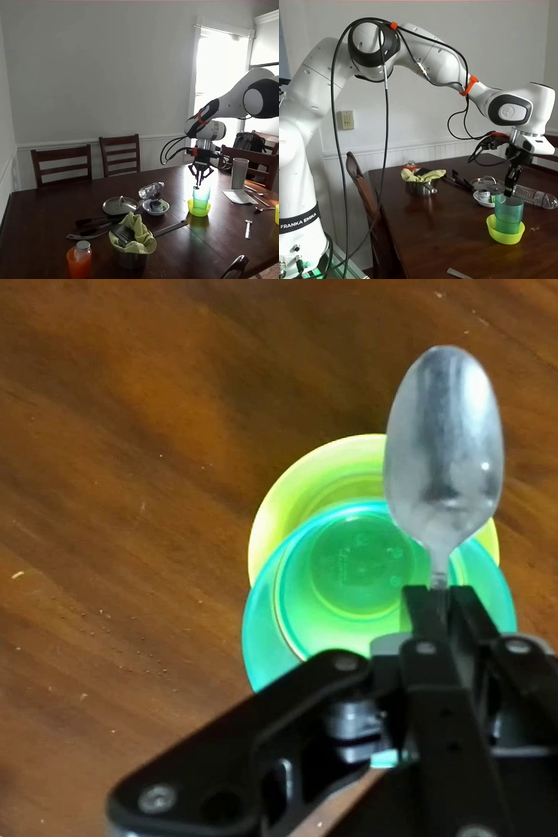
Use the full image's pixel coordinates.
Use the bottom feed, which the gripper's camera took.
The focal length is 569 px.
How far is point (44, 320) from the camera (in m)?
0.297
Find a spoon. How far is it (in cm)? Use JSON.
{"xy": [445, 444], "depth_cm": 15.9}
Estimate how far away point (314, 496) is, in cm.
27.5
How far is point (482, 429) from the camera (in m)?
0.160
